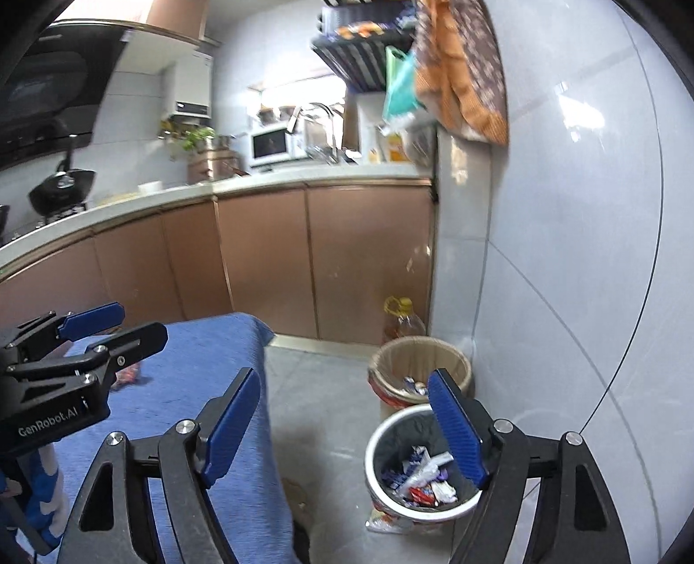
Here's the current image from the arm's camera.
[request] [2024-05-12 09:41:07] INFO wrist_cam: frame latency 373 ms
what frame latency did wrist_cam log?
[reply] 373 ms
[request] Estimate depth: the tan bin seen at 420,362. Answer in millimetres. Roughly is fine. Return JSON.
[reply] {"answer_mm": 817}
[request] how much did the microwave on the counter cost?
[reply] Can't tell the microwave's price from a photo.
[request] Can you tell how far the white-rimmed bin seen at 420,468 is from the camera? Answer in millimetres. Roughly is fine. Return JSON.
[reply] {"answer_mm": 471}
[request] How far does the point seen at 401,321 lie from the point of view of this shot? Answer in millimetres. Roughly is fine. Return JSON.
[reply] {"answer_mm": 905}
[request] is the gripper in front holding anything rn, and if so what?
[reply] nothing, jaws are open and empty
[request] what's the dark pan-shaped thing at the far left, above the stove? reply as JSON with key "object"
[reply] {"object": "wok"}
